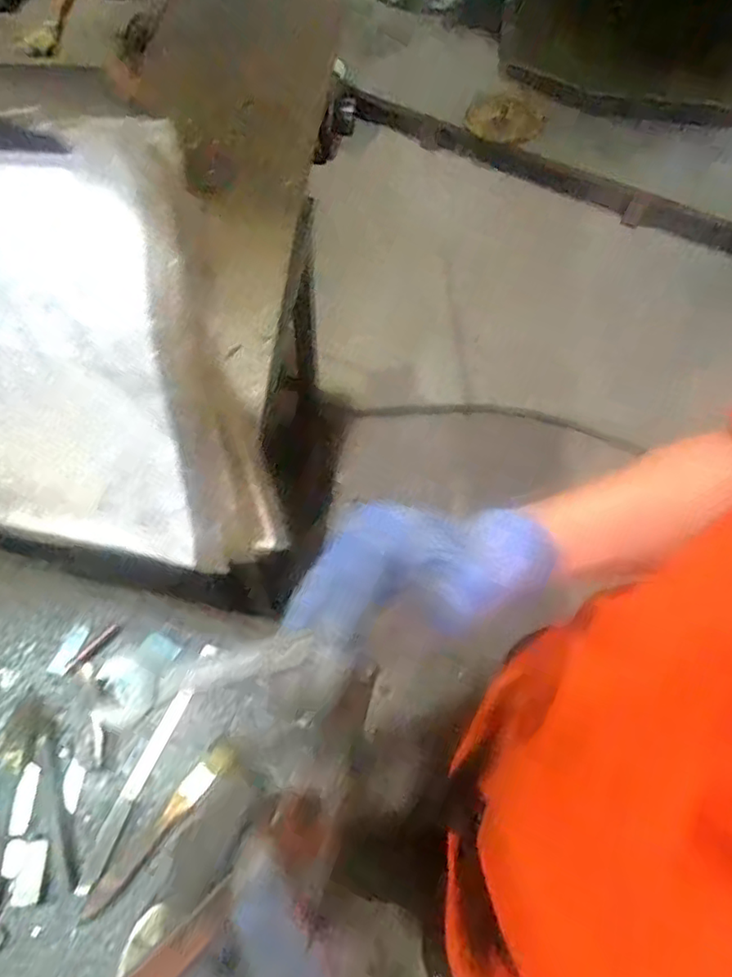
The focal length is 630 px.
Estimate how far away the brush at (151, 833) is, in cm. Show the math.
Opposite edges: (232, 748), (80, 918)
True size across the view ≈ 17.2 cm
Apparent size = √((232 - 80)² + (918 - 748)²) = 228 px
Distance from the camera = focal length × true size / apparent size = 630 × 17.2 / 228 = 47.5 cm
